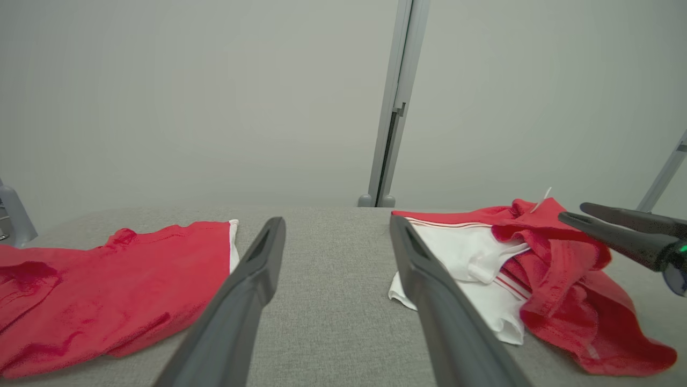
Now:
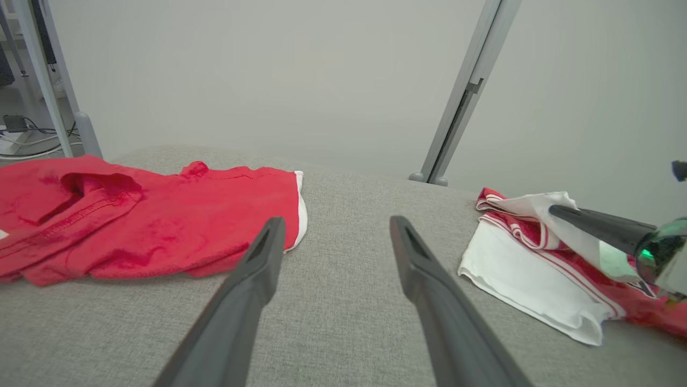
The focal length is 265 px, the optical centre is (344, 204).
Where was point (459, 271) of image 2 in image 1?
[390, 294]
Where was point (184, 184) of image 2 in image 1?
[109, 255]
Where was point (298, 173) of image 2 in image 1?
[233, 222]
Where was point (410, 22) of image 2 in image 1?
[331, 60]
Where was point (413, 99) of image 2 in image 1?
[347, 128]
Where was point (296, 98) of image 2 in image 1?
[233, 142]
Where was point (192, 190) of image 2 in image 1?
[117, 261]
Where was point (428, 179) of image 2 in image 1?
[376, 199]
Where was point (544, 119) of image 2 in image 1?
[467, 129]
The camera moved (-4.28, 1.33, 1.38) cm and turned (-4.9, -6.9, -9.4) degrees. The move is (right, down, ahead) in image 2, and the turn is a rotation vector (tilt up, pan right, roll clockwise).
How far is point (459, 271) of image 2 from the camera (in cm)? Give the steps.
Same point in image 1: (390, 294)
Lens distortion: small
Corrected for the turn = (390, 294) rotated by (4.9, 6.9, 9.4) degrees = (408, 280)
Shift in x = 408 - 459 = -51 px
Pixels from centre = 408 - 344 = 64 px
Depth = (focal length * move right - pixels from centre * move ahead) / shift = (265 * (-4.28) - 64 * 1.38) / (-51) = (-1134.2 - 88.32) / (-51) = -1222.52 / (-51) = 24.0 cm
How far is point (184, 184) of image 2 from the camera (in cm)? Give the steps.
Same point in image 1: (109, 255)
Lens distortion: too large to triangulate
Depth: about 28.0 cm
